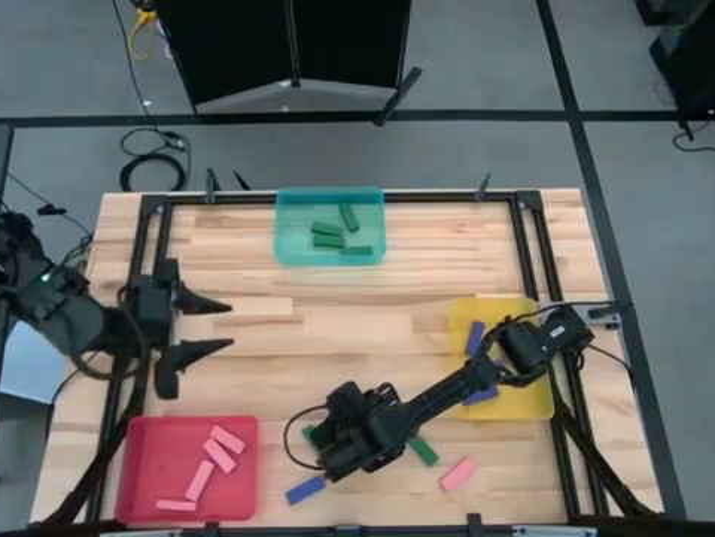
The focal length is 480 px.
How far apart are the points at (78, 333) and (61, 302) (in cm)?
4.0
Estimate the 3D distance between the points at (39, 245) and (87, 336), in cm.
36.6
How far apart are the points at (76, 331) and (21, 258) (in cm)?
19.6
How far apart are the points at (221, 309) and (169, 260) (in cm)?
9.9
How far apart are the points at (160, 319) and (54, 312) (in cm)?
11.1
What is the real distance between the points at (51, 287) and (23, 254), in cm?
9.3
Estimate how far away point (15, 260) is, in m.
0.635
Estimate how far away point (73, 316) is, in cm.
52.3
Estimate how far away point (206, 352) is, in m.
0.637
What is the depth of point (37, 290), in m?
0.587
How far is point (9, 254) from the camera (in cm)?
64.3
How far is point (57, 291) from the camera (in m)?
0.593
